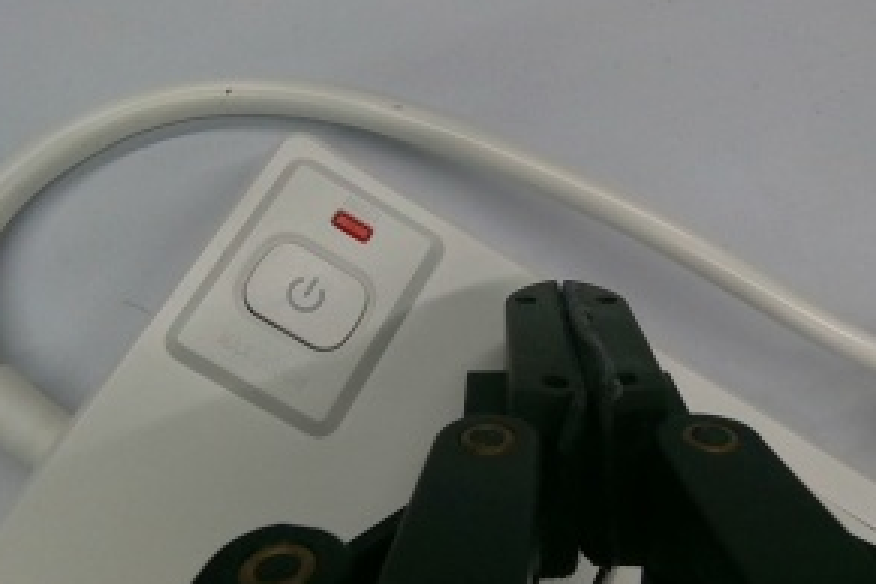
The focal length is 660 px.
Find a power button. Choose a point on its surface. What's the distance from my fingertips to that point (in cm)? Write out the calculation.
Where the fingertips would meet: at (570, 377), depth ≈ 11.4 cm
Power button: at (305, 296), depth ≈ 10.3 cm
Ahead = object depth - fingertip depth = 10.3 - 11.4 = -1.1 cm
Right of the fingertips ≈ -4.3 cm
Down from the fingertips ≈ -1.3 cm
Distance = sqrt(ahead^2 + right^2 + down^2) = sqrt((-1.1)^2 + (-4.3)^2 + (-1.3)^2) = 4.6 cm
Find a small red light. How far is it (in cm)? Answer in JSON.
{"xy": [353, 224], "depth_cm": 10.7}
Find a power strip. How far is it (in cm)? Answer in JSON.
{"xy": [278, 401], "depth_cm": 9.9}
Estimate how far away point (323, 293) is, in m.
0.104
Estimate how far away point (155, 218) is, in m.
0.125
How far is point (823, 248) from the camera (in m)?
0.159
